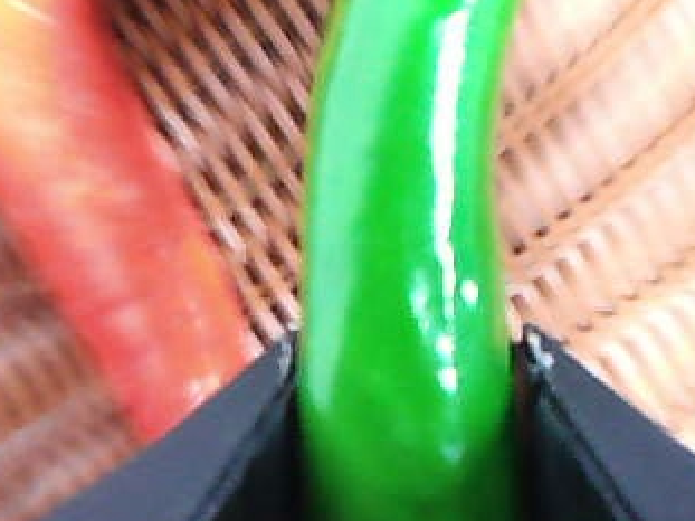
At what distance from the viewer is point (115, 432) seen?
0.190 m

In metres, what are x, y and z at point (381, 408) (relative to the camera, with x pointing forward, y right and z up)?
(0.099, 0.003, -0.014)

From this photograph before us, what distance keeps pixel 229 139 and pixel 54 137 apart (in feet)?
0.129

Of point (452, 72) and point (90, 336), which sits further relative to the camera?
point (90, 336)

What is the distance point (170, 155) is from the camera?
20.6 centimetres

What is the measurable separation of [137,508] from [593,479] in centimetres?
4.0

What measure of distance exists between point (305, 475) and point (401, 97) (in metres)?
0.041

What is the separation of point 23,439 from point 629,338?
0.373 feet

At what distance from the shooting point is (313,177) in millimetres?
103

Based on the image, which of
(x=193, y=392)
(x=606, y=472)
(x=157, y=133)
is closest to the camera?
(x=606, y=472)

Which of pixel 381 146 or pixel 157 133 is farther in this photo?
pixel 157 133

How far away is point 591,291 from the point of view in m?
0.203

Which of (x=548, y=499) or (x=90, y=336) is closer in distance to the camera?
(x=548, y=499)

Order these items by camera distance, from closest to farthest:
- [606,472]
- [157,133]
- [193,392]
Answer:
[606,472] < [193,392] < [157,133]

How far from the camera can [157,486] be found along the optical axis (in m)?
0.094

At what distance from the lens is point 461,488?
0.099 m

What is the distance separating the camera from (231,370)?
18.6 cm

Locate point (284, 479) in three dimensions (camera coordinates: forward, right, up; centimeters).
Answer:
(10.7, -0.6, -2.2)

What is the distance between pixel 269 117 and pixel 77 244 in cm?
4.9

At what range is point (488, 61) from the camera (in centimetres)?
9.7

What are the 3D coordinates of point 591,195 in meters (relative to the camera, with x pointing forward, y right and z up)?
(0.203, 0.049, 0.013)

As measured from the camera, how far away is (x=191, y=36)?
20.6cm
